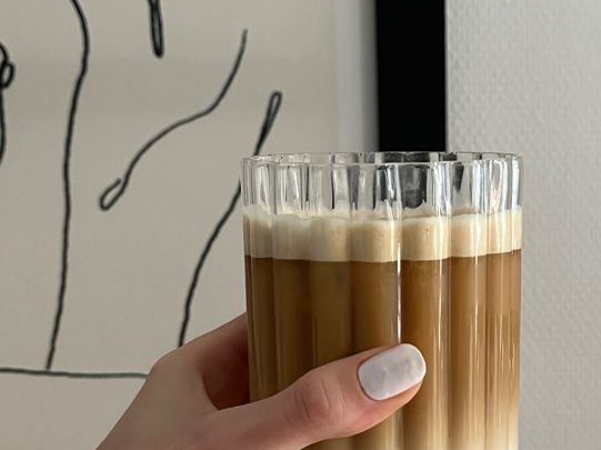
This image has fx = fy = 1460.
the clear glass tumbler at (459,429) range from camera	15.0 inches.
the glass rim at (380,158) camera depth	18.7 inches.
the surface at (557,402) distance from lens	23.0 inches.
